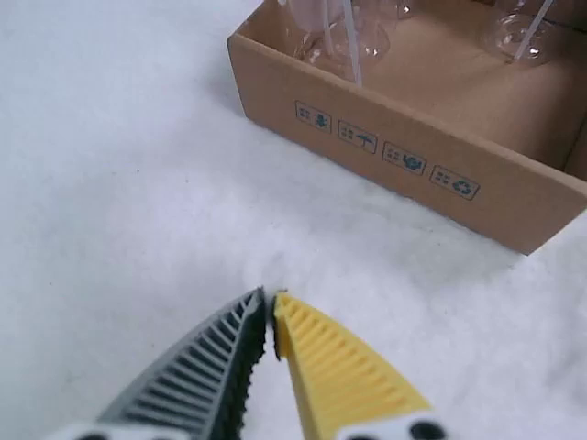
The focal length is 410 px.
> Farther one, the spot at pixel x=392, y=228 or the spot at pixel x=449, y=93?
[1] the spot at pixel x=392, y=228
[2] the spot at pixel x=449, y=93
2
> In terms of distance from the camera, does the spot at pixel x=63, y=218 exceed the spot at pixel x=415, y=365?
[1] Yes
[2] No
1
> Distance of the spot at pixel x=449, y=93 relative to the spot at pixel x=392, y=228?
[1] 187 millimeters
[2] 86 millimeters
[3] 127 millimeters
2
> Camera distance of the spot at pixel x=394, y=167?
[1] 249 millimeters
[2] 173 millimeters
2
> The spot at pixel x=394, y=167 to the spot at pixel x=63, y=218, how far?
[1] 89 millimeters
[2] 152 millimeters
2
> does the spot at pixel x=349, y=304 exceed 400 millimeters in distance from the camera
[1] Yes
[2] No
2
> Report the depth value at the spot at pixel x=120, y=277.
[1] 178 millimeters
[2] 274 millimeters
1
